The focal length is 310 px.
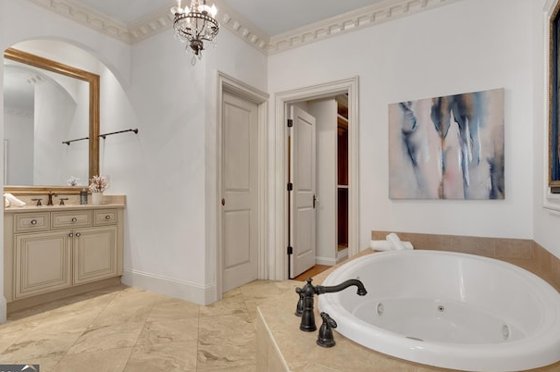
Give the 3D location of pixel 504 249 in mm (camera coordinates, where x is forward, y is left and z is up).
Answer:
(2284, -1643, -464)

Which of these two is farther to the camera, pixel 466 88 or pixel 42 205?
pixel 42 205

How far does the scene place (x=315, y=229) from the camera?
13.3 ft

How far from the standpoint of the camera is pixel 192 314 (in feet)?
8.04

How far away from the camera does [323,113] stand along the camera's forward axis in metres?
4.22

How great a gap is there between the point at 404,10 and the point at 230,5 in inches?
59.6

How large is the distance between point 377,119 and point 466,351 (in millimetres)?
2209

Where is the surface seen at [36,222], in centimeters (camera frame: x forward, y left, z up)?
(258, 204, -31)

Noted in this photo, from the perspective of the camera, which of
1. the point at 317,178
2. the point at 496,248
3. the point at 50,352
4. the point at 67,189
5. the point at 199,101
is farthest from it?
the point at 317,178

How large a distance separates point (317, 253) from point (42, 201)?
10.4 ft

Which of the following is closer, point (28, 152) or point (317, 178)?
point (28, 152)

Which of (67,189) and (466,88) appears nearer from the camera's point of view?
(466,88)

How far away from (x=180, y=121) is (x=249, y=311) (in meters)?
1.78

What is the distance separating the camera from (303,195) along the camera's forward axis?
12.2 ft

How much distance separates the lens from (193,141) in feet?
9.03

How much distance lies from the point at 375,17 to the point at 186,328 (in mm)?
3009

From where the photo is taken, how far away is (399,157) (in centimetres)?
264

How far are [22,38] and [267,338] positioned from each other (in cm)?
294

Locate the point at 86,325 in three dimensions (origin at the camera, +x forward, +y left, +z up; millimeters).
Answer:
(2226, 1400, -1008)

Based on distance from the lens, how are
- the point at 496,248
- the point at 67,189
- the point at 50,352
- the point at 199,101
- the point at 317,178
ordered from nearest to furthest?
the point at 50,352
the point at 496,248
the point at 199,101
the point at 67,189
the point at 317,178

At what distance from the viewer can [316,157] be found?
4.16 meters

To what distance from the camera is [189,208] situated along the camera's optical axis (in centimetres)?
277

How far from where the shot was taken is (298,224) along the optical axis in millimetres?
3601
